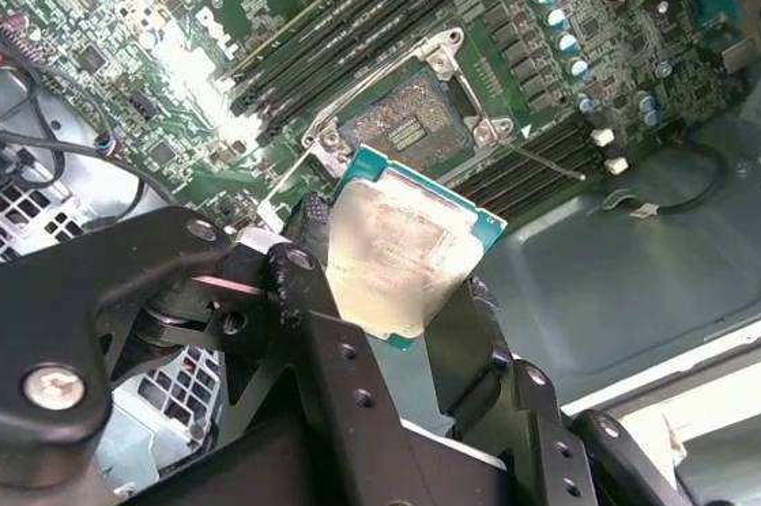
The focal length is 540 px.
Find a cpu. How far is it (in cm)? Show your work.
Pixel: (399, 259)
Opposite edges: (328, 216), (457, 288)
Size in the image = sqrt((457 - 328)**2 + (288 - 216)**2) = 148 px
Real size ~ 4.0 cm
Depth = focal length * real size / size in the image = 540 * 4.0 / 148 = 14.6 cm
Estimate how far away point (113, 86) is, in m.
0.29
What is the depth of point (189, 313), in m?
0.11
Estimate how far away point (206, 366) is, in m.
0.39
